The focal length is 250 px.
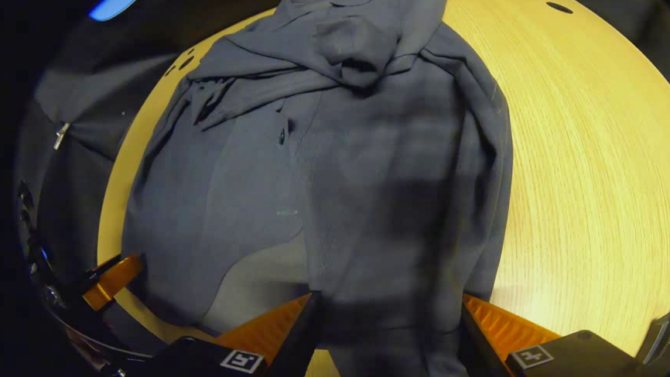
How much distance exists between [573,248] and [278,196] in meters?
0.21

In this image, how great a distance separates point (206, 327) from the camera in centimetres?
16.8

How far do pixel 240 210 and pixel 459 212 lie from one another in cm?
16.2

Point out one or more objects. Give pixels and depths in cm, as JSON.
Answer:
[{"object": "hem", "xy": [406, 366], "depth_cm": 10.9}]

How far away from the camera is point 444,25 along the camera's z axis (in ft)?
0.67

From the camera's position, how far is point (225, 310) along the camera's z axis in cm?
16.7

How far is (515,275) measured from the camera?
0.359 feet

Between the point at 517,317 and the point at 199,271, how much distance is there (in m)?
0.24

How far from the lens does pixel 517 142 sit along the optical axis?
0.14 meters

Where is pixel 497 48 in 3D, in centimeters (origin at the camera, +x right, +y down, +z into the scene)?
(15.9, -17.0, 17.6)

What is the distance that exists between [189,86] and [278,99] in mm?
192

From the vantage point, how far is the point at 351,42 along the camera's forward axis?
146mm

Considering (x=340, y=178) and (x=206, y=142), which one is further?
(x=206, y=142)

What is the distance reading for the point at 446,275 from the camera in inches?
4.70

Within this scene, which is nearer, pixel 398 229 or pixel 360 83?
pixel 398 229

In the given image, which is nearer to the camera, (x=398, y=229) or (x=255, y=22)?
(x=398, y=229)

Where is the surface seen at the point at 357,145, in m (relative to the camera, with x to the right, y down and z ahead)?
(0.015, -0.036, 0.177)

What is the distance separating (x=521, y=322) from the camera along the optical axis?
0.08 metres
